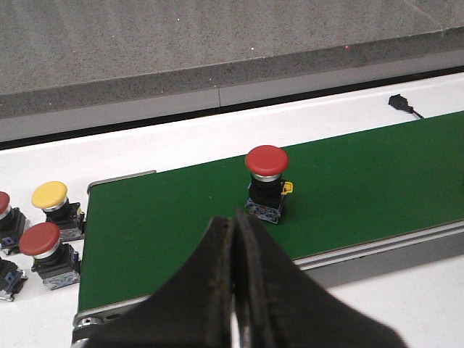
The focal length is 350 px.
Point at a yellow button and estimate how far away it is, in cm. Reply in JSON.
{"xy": [48, 195], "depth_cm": 39.4}
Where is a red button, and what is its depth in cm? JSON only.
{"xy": [266, 159], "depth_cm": 31.6}
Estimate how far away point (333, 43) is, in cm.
55.9
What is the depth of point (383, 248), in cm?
33.9
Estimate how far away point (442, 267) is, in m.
0.38
